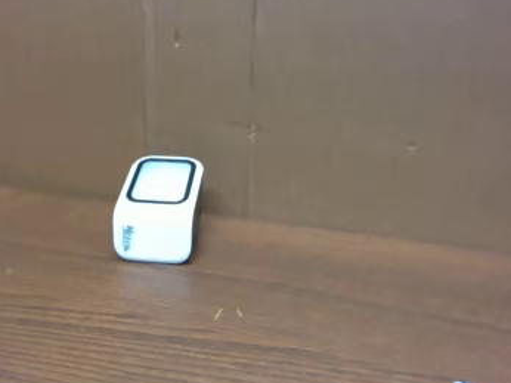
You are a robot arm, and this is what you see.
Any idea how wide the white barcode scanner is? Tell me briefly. I'd say 3.6 in.
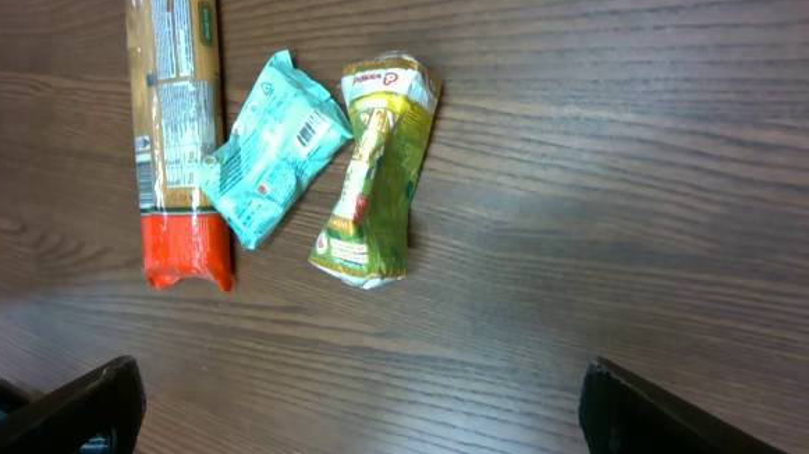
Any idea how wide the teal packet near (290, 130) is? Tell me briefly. I'd say 2.8 in.
